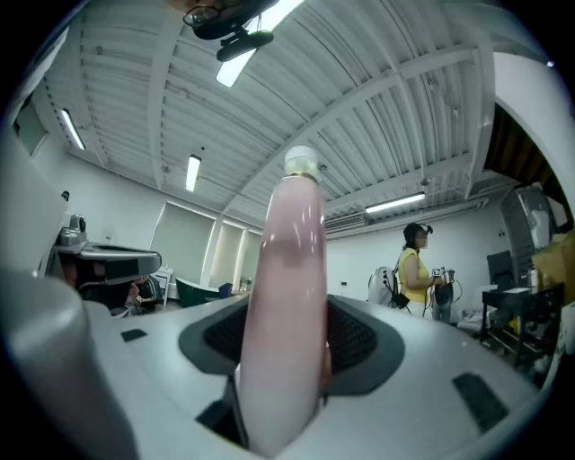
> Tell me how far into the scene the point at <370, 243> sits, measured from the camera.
Close to 3.67 metres.
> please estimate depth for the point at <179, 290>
Maybe 2.53 metres.
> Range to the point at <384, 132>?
Looks like 1.39 metres.
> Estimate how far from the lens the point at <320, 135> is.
1.64 metres.
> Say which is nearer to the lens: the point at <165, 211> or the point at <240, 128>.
It looks like the point at <240, 128> is nearer.
